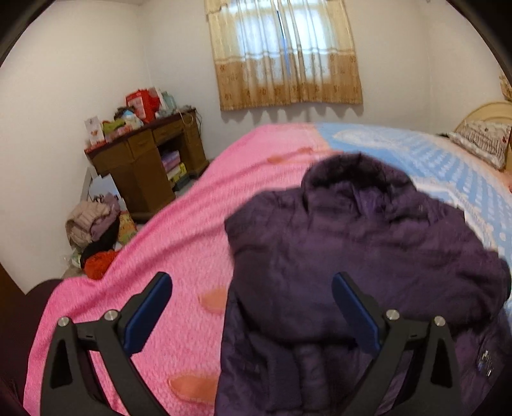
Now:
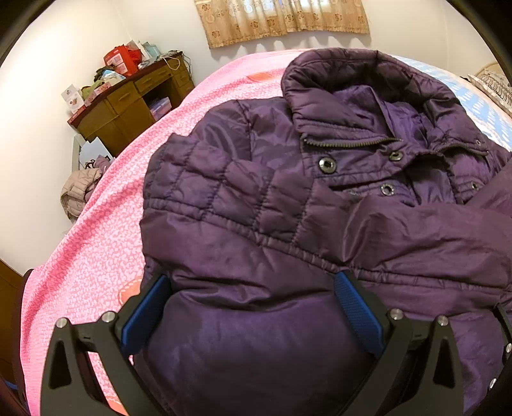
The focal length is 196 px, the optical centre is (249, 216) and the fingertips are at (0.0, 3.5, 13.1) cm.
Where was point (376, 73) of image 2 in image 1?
[357, 169]
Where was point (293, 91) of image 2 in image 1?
[308, 189]
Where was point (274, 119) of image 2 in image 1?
[295, 207]
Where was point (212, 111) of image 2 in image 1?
[258, 196]
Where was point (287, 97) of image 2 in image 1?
[305, 194]
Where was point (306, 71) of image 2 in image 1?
[316, 176]
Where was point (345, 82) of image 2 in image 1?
[337, 177]
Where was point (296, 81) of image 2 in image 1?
[310, 183]
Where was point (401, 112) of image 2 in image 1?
[369, 196]
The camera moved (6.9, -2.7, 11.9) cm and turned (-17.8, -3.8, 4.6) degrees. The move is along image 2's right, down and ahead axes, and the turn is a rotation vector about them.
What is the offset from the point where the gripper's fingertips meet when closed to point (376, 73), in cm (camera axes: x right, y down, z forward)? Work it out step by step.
Same point in image 1: (357, 169)
Lens distortion: too large to triangulate
Depth by eye ≈ 15.4 cm
Right of the camera ≈ 15.6 cm
Down from the camera ≈ -17.6 cm
Offset = (right, down, depth) − fingertips = (15.6, -17.6, 15.4) − (0.0, 3.5, 13.1) = (15.6, -21.1, 2.3) cm
Would the fingertips close on that exact spot? no
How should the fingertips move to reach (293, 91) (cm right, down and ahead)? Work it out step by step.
Same point in image 1: (308, 189)
Lens distortion: too large to triangulate
Depth by eye ≈ 15.3 cm
Right of the camera ≈ 4.1 cm
Down from the camera ≈ -11.8 cm
Offset = (right, down, depth) − fingertips = (4.1, -11.8, 15.3) − (0.0, 3.5, 13.1) = (4.1, -15.3, 2.2) cm
Would the fingertips close on that exact spot? no
